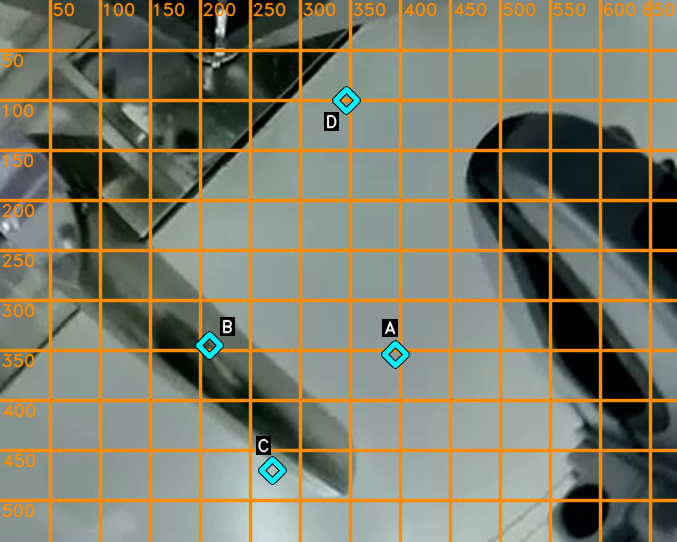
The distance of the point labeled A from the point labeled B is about 0.134 m.
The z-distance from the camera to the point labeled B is 0.079 m.
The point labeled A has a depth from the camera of 0.197 m.
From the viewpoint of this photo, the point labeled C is 0.195 m away.
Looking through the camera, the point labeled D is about 0.141 m away.
